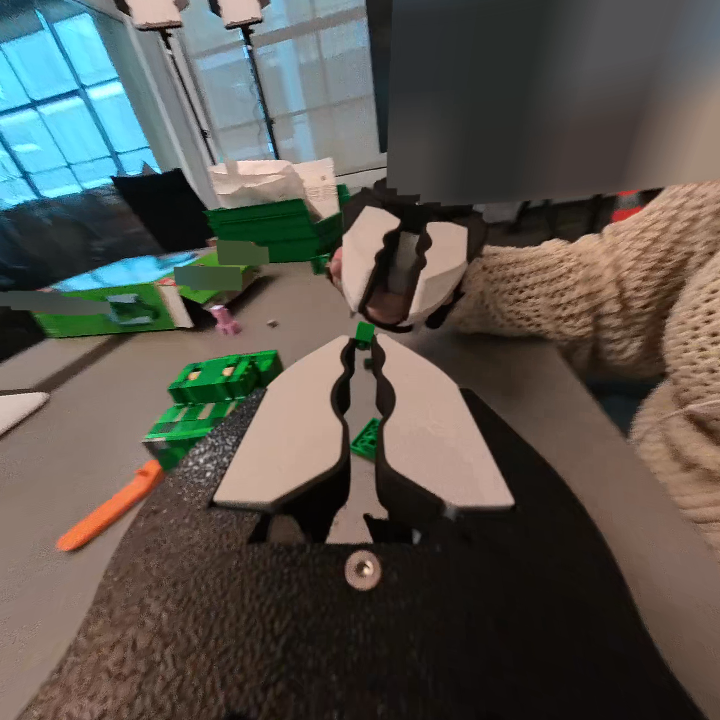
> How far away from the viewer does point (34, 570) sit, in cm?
18.2 cm
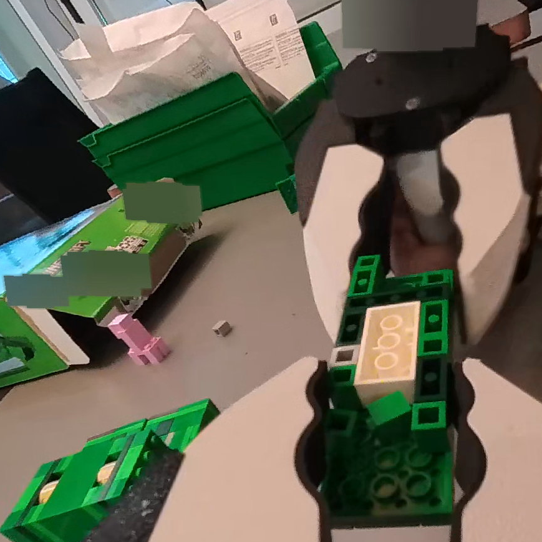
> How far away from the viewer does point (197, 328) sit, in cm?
43.3 cm
